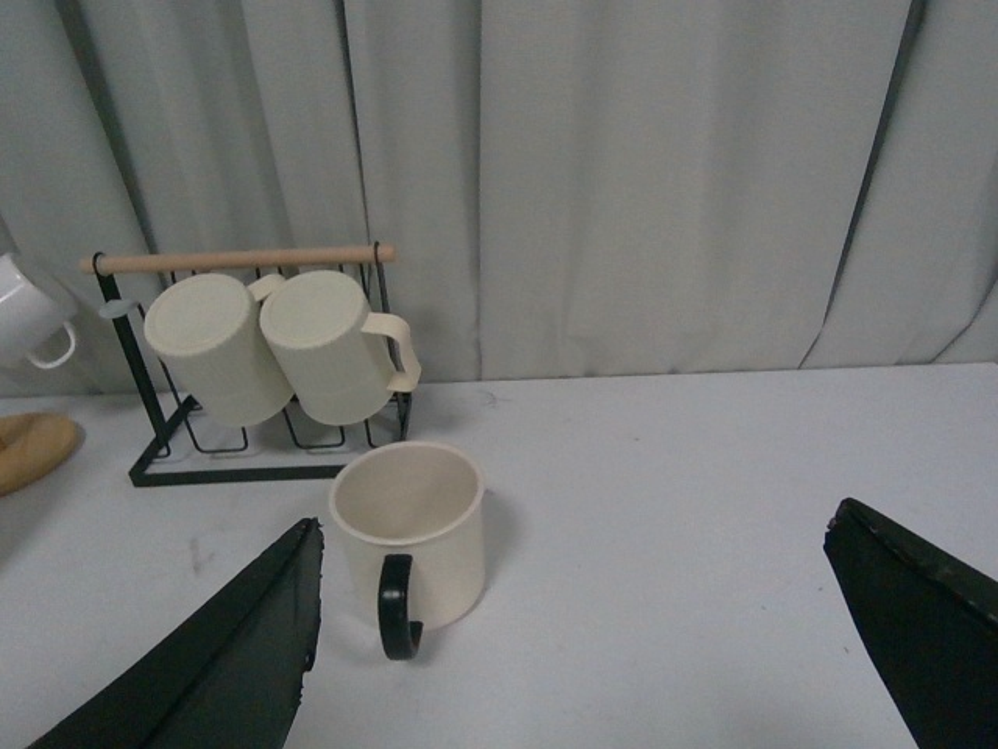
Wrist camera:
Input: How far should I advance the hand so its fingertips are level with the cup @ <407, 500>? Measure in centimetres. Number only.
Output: 26.1
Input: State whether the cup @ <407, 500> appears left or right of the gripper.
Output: left
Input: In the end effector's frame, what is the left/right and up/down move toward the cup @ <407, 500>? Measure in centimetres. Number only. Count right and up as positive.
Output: -7.4, -22.1
